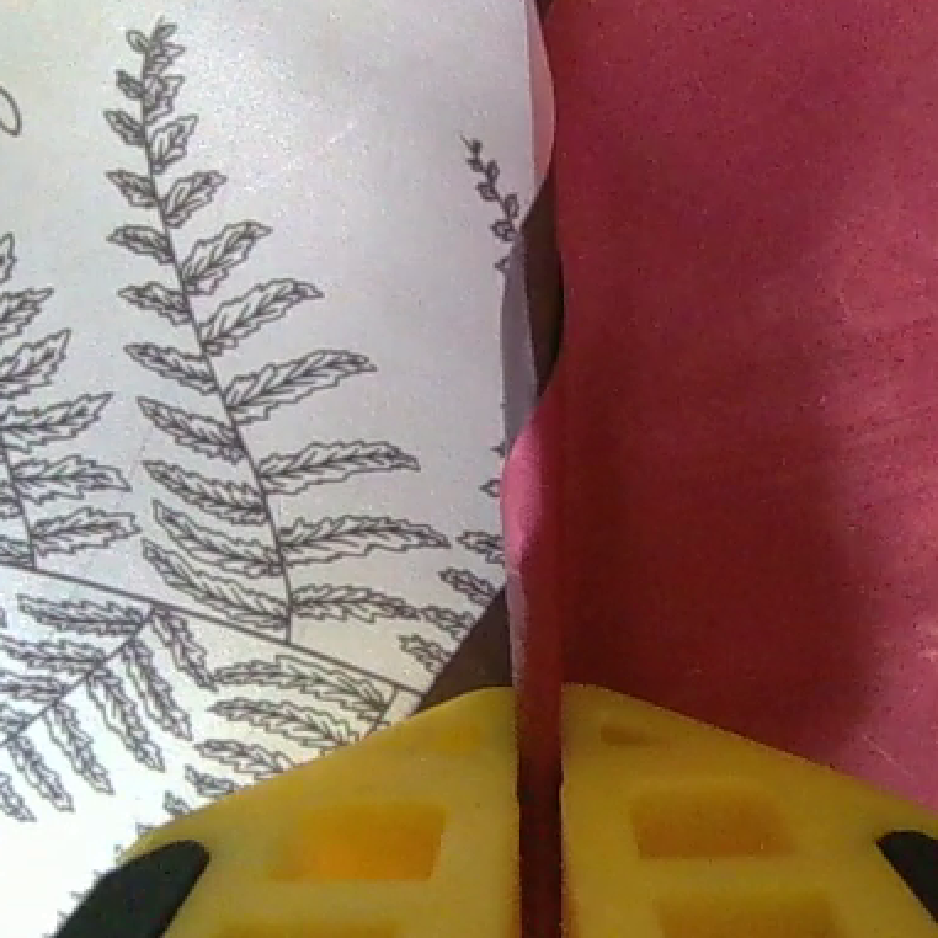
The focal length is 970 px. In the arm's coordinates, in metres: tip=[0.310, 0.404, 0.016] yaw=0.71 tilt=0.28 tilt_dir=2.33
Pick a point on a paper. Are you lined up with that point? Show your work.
Paper: at (914, 220)
Spot straight below the gripper: (538, 732)
Gap right in the image: about 0.032 m
Gap up in the image: about 0.049 m
Image right, in the arm's axes = (cos(yaw), sin(yaw)) = (cos(0.71), sin(0.71)) = (0.758, 0.652)
Image up, in the arm's axes = (-sin(yaw), cos(yaw)) = (-0.652, 0.758)
Move = gap right * image right + gap up * image up = 0.032 * (0.758, 0.652) + 0.049 * (-0.652, 0.758) = (-0.008, 0.058) m
Target = tip + move = (0.310, 0.404) + (-0.008, 0.058) = (0.302, 0.462) m
Length of the move = sqrt((-0.008)^2 + 0.058^2) = 0.059 m
Lined up (within 0.02 m)? 0.059 >= 0.02, so no
